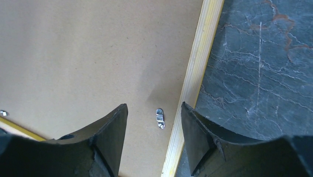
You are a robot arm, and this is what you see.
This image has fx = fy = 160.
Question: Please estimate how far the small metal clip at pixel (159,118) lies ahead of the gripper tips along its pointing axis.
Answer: 0.7 centimeters along the approach axis.

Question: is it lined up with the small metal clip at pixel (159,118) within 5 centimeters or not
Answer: Yes

